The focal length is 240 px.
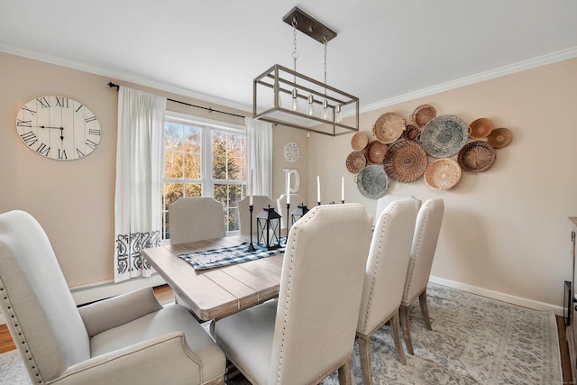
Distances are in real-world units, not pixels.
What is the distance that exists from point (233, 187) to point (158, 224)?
3.83 ft

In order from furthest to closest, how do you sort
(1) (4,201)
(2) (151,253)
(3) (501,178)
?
(3) (501,178), (1) (4,201), (2) (151,253)

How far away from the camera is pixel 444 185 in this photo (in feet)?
9.41

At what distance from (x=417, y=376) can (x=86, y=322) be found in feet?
6.32

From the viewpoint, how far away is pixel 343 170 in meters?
4.01

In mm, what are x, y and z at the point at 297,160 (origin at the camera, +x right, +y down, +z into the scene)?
(176, -585, 4430)

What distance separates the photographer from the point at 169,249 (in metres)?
1.77

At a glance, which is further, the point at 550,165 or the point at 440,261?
the point at 440,261

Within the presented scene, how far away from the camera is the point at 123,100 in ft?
8.66

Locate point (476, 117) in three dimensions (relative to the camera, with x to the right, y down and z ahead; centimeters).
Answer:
(213, -85, 271)

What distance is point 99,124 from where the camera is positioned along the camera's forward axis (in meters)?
2.55

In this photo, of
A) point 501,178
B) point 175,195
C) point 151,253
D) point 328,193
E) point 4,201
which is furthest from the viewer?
point 328,193

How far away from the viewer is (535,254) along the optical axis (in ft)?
7.81

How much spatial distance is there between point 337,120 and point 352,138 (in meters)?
1.78

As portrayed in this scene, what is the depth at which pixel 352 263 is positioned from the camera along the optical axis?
0.97 metres

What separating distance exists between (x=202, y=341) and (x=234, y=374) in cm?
63

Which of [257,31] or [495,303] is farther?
[495,303]

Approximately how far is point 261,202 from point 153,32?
1.79m

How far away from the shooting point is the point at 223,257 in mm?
1569

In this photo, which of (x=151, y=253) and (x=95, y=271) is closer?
(x=151, y=253)

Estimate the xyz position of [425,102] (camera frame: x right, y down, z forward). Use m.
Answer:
(1.77, -1.17, 3.10)

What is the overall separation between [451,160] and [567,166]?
91cm

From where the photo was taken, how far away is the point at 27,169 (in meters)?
2.23
